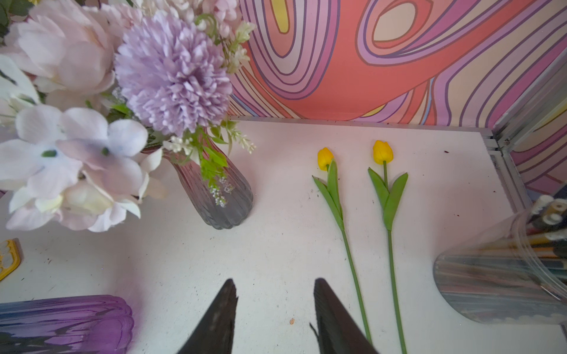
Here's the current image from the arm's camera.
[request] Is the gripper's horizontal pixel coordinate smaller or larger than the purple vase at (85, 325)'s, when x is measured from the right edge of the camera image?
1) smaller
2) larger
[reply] 1)
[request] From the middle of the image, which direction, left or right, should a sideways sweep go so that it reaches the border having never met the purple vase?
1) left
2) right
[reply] 2)
